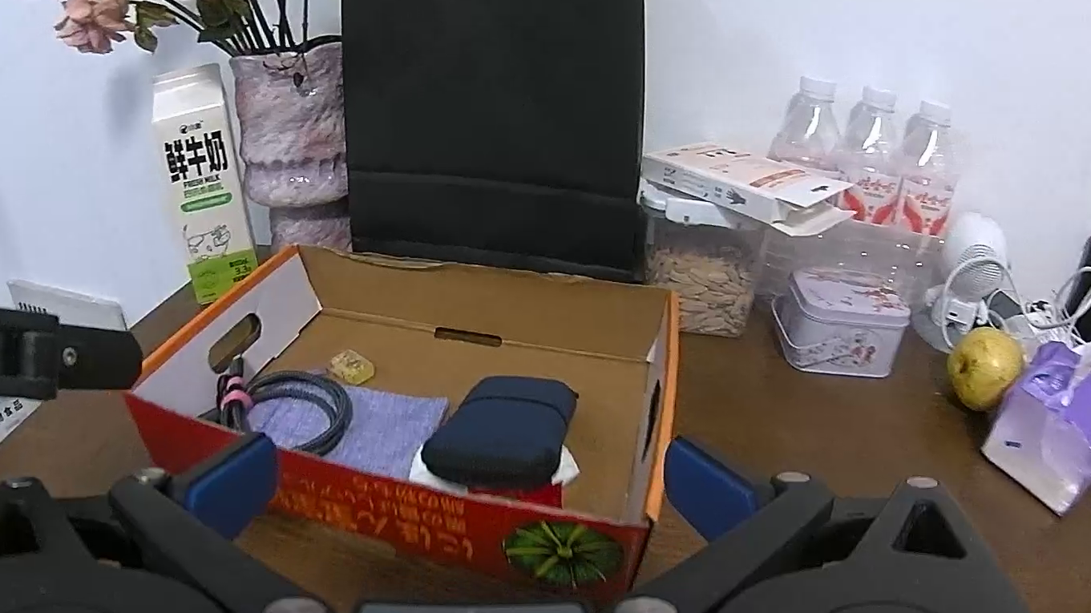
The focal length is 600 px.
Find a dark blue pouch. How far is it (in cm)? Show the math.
Position in the image: (504, 429)
Opposite edges: (439, 425), (564, 440)
Size in the image = sqrt((564 - 439)^2 + (440 - 425)^2) = 126 px
Real size ≈ 7.0 cm
Distance from the camera = focal length * real size / size in the image = 600 * 7.0 / 126 = 33.3 cm
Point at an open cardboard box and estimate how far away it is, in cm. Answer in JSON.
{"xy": [392, 510], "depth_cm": 29.0}
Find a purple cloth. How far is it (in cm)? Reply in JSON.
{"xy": [384, 429], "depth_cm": 40.0}
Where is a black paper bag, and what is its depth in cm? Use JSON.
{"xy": [492, 97], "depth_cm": 44.6}
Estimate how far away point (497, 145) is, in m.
0.464
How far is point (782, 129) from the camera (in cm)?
47.9
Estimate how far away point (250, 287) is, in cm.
46.0
